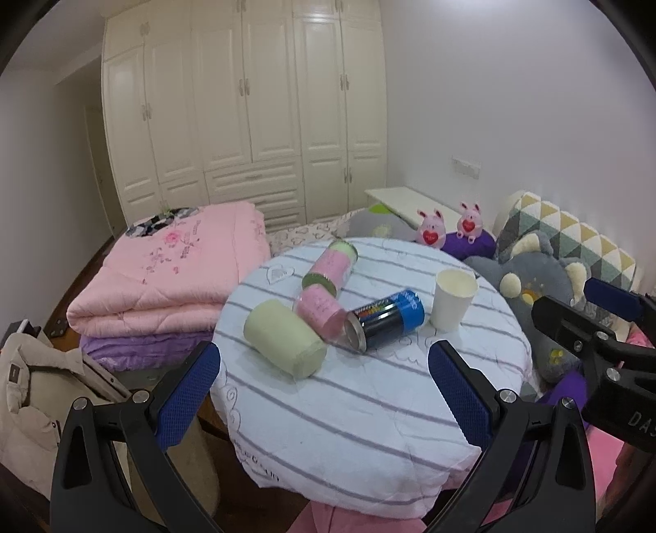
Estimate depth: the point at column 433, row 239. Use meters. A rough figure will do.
The camera is 0.82 meters from the point at column 433, row 239.
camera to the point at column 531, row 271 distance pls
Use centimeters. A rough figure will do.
Roughly 67 centimeters from the viewpoint.
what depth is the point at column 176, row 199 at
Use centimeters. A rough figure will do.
172 centimeters or so.
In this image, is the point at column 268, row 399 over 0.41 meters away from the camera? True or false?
false
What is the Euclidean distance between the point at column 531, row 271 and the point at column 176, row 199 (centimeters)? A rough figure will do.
About 225 centimeters, straight-line.
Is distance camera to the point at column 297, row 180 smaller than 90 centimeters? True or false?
false
